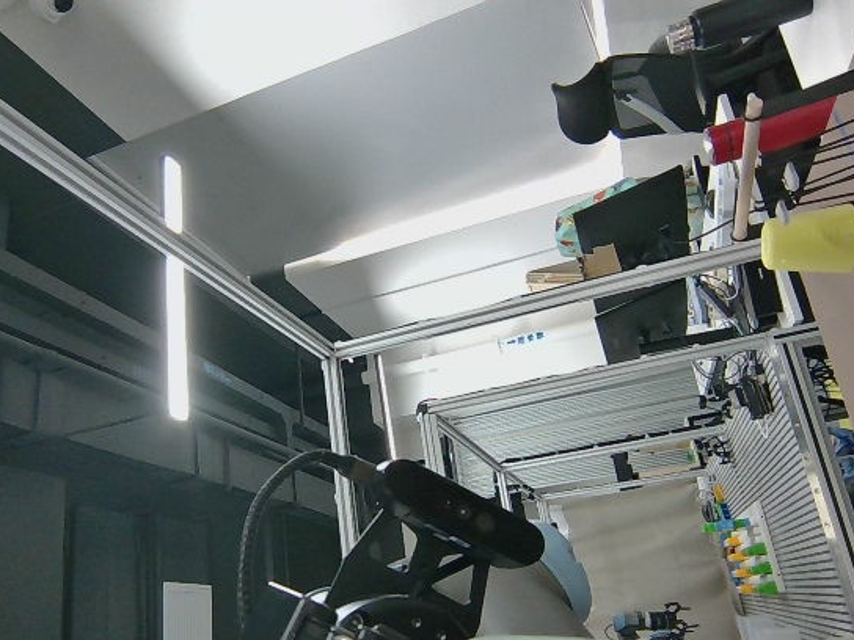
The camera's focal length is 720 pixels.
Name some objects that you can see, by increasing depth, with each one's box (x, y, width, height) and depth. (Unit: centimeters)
1. black plastic object: [380, 460, 165, 106]; 34.1 cm
2. red cup: [705, 97, 132, 68]; 115.8 cm
3. black plastic object: [735, 375, 39, 45]; 195.3 cm

